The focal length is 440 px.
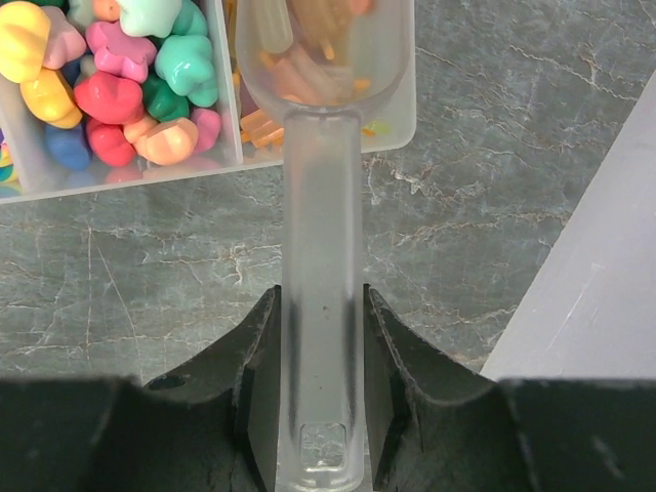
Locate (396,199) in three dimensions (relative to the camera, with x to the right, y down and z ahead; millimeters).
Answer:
(39, -27, 255)

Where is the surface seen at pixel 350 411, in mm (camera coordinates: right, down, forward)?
(6, 46, 124)

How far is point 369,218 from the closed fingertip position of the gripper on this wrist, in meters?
0.11

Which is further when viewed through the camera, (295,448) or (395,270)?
(395,270)

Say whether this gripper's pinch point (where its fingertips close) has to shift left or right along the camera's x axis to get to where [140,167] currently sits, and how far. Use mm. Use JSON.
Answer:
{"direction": "left", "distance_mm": 73}

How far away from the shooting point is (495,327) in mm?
316

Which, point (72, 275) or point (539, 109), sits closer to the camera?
point (72, 275)

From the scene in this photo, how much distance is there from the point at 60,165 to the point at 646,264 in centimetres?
35.3

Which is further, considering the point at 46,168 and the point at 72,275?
the point at 72,275

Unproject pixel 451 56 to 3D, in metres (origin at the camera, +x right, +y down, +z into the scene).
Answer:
(0.067, -0.102, 0.239)

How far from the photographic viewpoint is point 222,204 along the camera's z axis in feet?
0.73

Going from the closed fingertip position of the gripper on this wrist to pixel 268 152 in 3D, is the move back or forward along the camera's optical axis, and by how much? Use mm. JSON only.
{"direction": "forward", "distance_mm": 35}

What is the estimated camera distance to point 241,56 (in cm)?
14.5

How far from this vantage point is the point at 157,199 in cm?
21.1

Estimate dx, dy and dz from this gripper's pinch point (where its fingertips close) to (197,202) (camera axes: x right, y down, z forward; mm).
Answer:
(-63, -39, 69)

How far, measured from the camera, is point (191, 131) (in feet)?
0.56

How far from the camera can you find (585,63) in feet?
0.89

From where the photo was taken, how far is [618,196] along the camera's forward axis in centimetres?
32.6

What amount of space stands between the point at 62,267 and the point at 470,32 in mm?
239

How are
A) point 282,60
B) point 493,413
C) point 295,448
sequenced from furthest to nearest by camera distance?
point 282,60
point 295,448
point 493,413

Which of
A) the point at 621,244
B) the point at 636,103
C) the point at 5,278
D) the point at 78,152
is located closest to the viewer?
the point at 78,152

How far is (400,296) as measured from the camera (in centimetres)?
27.8

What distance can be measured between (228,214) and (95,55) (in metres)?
0.09

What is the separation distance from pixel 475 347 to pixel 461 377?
0.26m

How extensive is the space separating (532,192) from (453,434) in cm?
27.5

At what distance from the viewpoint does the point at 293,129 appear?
0.14 m

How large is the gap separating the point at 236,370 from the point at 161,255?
15.5 centimetres
